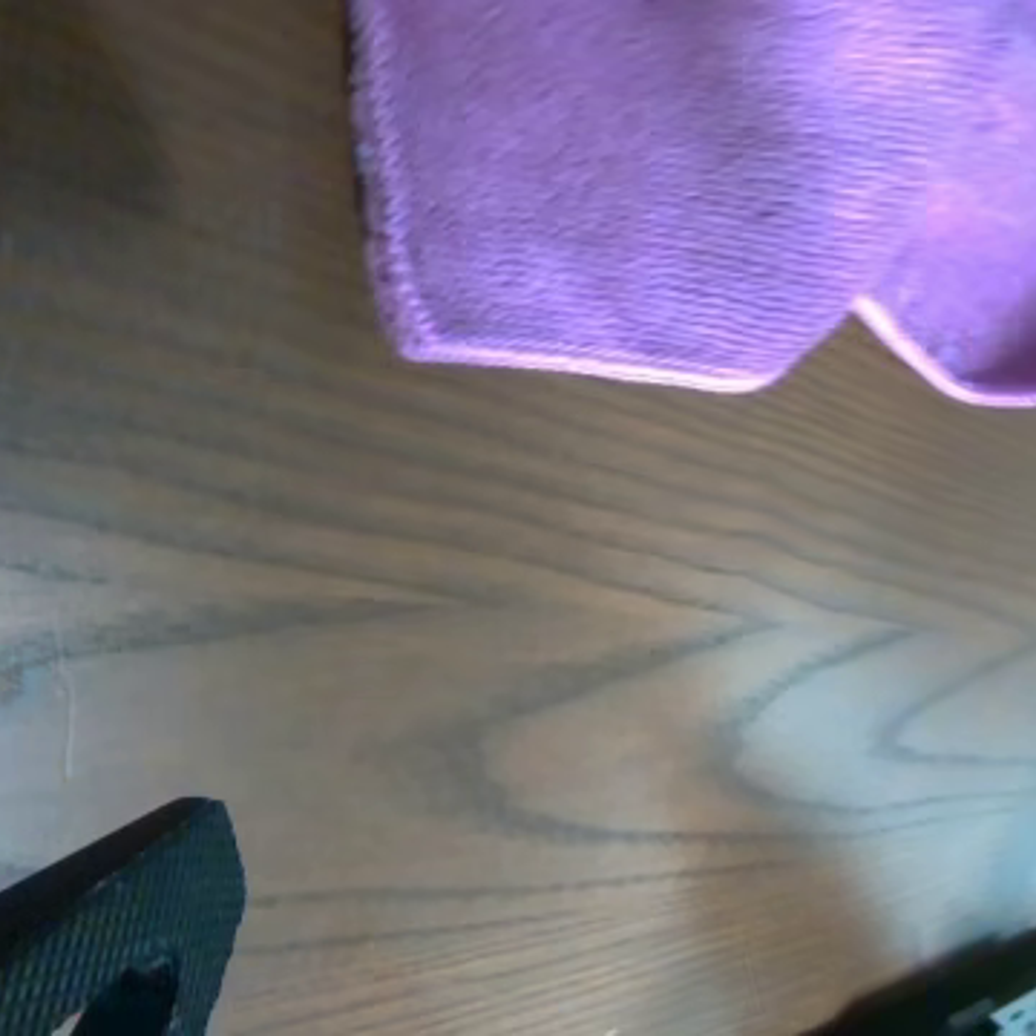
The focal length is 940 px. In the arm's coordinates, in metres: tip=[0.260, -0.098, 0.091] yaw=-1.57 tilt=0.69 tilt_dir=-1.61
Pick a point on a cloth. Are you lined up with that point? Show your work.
Cloth: at (671, 176)
Going straight down, the gripper lands at: (278, 495)
Error right in the picture: about 0.075 m
Error up in the picture: about 0.050 m
Picture right, in the arm's axes = (cos(yaw), sin(yaw)) = (cos(-1.57), sin(-1.57)) = (0.001, -1.000)
Picture up, in the arm's axes = (-sin(yaw), cos(yaw)) = (1.000, 0.001)
Move = error right * picture right + error up * picture up = 0.075 * (0.001, -1.000) + 0.050 * (1.000, 0.001) = (0.050, -0.075) m
New position = tip + move = (0.260, -0.098) + (0.050, -0.075) = (0.310, -0.173) m
Length of the move = sqrt(0.050^2 + (-0.075)^2) = 0.090 m
Lined up (within 0.02 m)? 0.090 >= 0.02, so no
